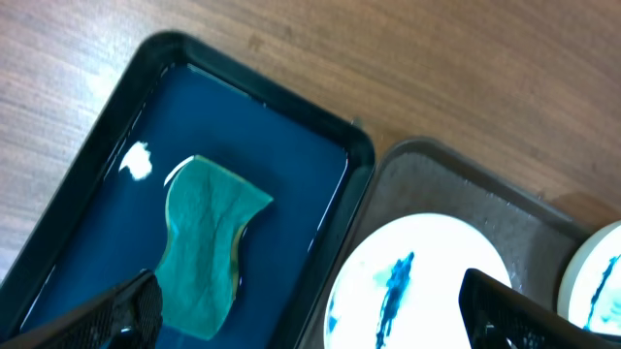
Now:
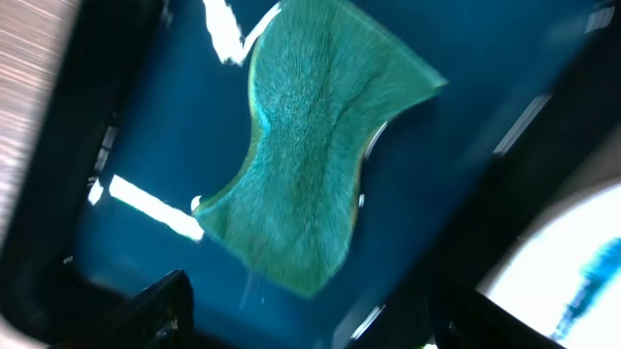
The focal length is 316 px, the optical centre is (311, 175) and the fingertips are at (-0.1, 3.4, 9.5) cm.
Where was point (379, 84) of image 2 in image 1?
[237, 203]
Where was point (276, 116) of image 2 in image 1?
[181, 226]
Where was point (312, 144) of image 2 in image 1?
[204, 239]
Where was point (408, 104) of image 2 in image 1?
[253, 212]
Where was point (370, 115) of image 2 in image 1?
[234, 220]
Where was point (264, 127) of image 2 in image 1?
[175, 233]
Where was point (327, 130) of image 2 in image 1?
[212, 230]
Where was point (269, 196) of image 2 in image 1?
[179, 273]
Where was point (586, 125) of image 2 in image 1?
[350, 210]
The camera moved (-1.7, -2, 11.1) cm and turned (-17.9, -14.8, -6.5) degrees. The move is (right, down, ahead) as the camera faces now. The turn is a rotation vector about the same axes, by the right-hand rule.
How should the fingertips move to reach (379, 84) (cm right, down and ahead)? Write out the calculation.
In image 1: (237, 203)
Lens distortion: small
Without the rotation = (237, 203) rotated by (17.9, 14.8, 6.5) degrees = (323, 99)
Parallax in x = 323 - 379 = -56 px
Pixels from centre = 323 - 311 = 12 px
Depth = (focal length * move right - pixels from centre * move ahead) / parallax = (316 * (-1.7) - 12 * 11.1) / (-56) = (-537.2 - 133.2) / (-56) = -670.4 / (-56) = 12.0 cm
Right of the camera = (x - centre x) * depth / focal length = (379 - 311) * 12.0 / 316 = 2.6 cm
Down from the camera = (y - centre y) * depth / focal length = (84 - 175) * 12.0 / 316 = -3.5 cm
Offset = (right, down, depth) - fingertips = (2.6, -3.5, 12.0) - (-0.1, 3.4, 9.5) = (2.7, -6.9, 2.5) cm
Between the fingers? no
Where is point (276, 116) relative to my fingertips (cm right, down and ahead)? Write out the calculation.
In image 1: (181, 226)
Lens distortion: small
Without the rotation = (181, 226) rotated by (17.9, 14.8, 6.5) degrees = (270, 116)
Parallax in x = 270 - 276 = -6 px, too small to triangulate
Estimated depth ~ 12.3 cm
Right of the camera = (x - centre x) * depth / focal length = (276 - 311) * 12.3 / 316 = -1.4 cm
Down from the camera = (y - centre y) * depth / focal length = (116 - 175) * 12.3 / 316 = -2.3 cm
Offset = (right, down, depth) - fingertips = (-1.4, -2.3, 12.3) - (-0.1, 3.4, 9.5) = (-1.3, -5.7, 2.8) cm
Between the fingers? no
